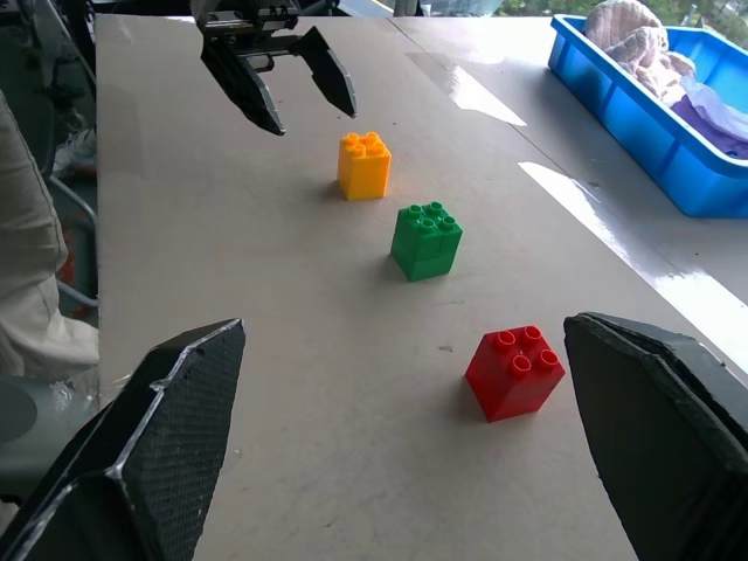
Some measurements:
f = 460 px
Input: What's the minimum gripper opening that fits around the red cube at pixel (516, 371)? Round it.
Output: roughly 5 cm
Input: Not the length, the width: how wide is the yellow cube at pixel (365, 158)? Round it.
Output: roughly 4 cm
